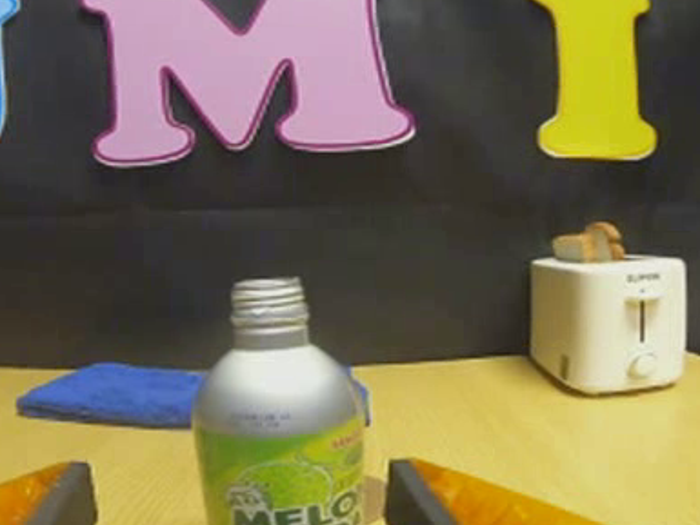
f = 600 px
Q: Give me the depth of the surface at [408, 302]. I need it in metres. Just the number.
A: 0.740
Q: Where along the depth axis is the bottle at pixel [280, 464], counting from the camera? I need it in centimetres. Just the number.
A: 19.4
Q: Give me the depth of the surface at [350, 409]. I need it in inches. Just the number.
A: 8.3
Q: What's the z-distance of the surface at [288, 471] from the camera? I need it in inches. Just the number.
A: 7.7
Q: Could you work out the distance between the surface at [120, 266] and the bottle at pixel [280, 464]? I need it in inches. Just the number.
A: 22.9
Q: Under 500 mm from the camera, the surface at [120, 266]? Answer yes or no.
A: No
